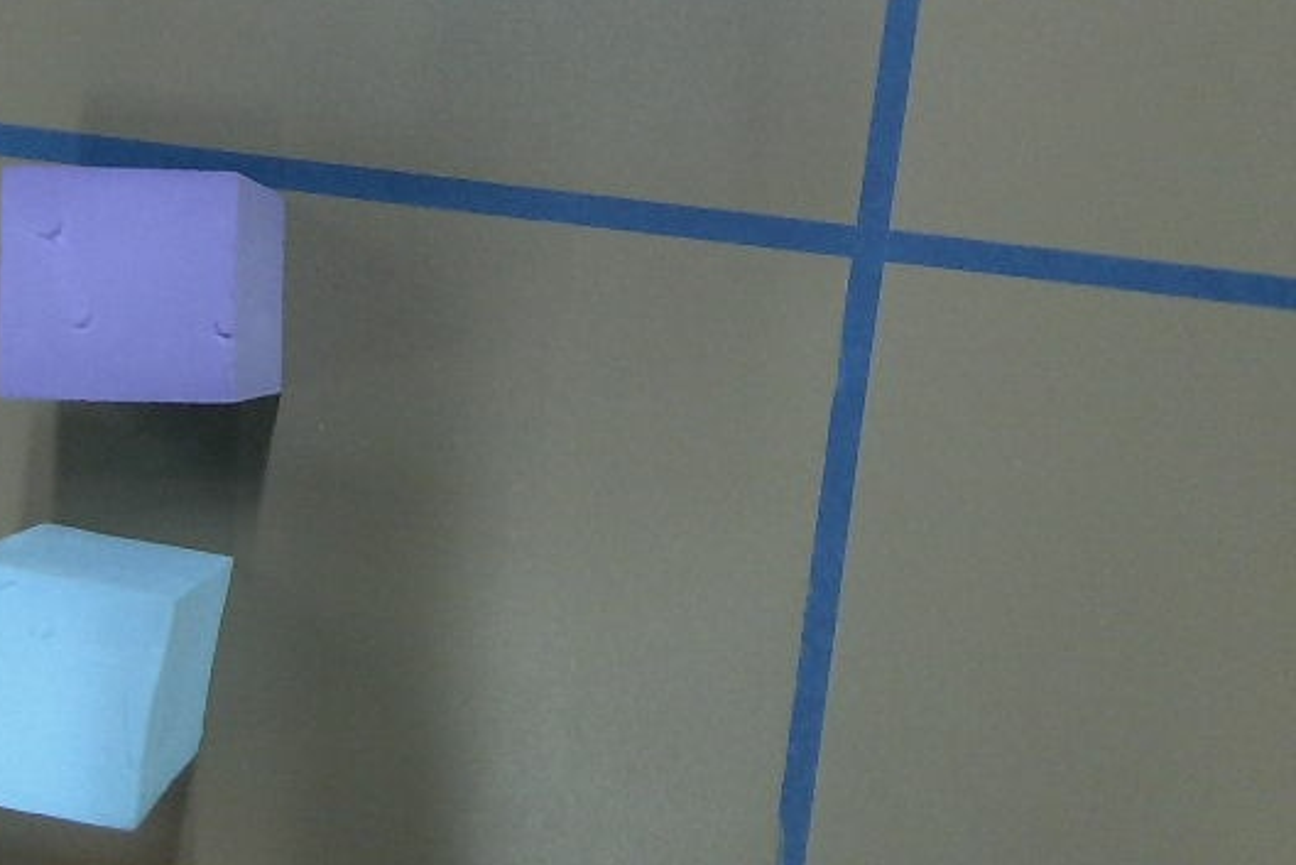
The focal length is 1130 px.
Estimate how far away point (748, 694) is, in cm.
35.2
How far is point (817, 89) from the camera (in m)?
0.349
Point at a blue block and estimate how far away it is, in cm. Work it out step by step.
Location: (74, 633)
Edge pixels: (44, 815), (94, 535)
Size in pixels = √((94 − 44)² + (815 − 535)²) = 284 px
Physical size ≈ 7.7 cm
Depth = focal length × physical size ÷ size in pixels = 1130 × 7.7 ÷ 284 = 30.6 cm
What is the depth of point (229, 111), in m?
0.348
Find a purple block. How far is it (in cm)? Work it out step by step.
Location: (138, 273)
Edge pixels: (1, 282), (280, 288)
Size in pixels = √((280 − 1)² + (288 − 282)²) = 279 px
Physical size ≈ 7.5 cm
Depth = focal length × physical size ÷ size in pixels = 1130 × 7.5 ÷ 279 = 30.4 cm
